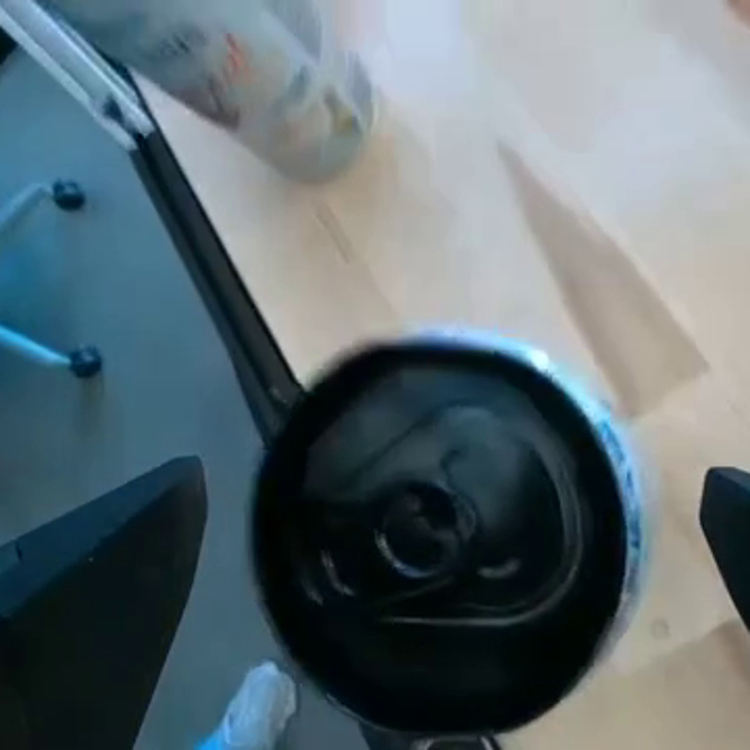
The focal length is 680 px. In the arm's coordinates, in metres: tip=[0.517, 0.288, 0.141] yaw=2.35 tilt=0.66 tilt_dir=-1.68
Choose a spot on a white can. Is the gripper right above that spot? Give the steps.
White can: at (248, 59)
Going straight down, the gripper lands at: (471, 492)
Gap right in the picture ~ -0.094 m
Gap up in the picture ~ 0.134 m
Picture right, in the arm's axes = (cos(yaw), sin(yaw)) = (cos(2.35), sin(2.35)) = (-0.703, 0.711)
Picture up, in the arm's axes = (-sin(yaw), cos(yaw)) = (-0.711, -0.703)
Move = gap right * picture right + gap up * picture up = -0.094 * (-0.703, 0.711) + 0.134 * (-0.711, -0.703) = (-0.029, -0.161) m
Target = tip + move = (0.517, 0.288) + (-0.029, -0.161) = (0.488, 0.127) m
Length of the move = sqrt((-0.029)**2 + (-0.161)**2) = 0.164 m
Lined up (within 0.02 m)? 0.164 >= 0.02, so no
